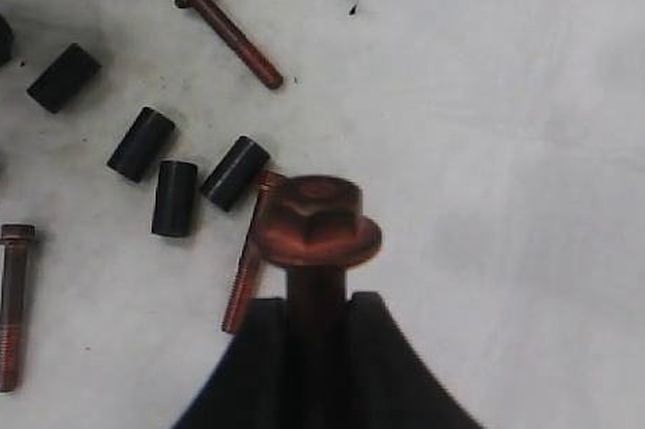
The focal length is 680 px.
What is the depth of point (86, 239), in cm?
33.6
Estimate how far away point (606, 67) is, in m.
0.334
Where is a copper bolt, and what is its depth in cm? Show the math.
Location: (17, 238)
Opposite edges: (14, 225), (14, 389)
Size in pixels = 389 - 225 = 164 px
Real size: about 7.6 cm
Distance = focal length * real size / size in pixels = 680 * 7.6 / 164 = 31.5 cm
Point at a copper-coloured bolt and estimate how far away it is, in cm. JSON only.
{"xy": [313, 233], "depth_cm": 9.8}
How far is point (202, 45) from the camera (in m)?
0.355
